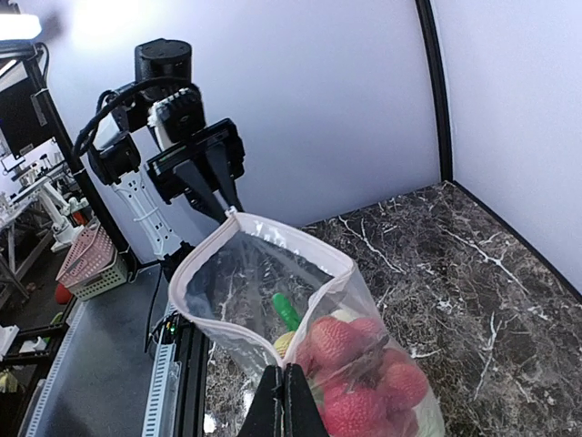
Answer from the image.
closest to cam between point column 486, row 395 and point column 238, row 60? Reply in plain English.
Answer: Point column 486, row 395 is the nearer one.
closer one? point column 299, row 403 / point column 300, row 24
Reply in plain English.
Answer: Point column 299, row 403 is the nearer one.
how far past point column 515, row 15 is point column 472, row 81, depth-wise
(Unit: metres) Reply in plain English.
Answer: Around 0.223 m deeper.
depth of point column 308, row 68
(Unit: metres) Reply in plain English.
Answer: Approximately 0.693 m.
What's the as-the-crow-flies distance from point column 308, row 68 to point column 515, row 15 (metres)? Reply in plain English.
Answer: approx 0.483 m
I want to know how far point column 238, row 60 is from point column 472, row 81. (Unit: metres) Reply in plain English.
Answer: That's roughly 0.559 m.
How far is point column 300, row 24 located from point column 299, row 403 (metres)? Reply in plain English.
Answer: I'd say 0.762 m.
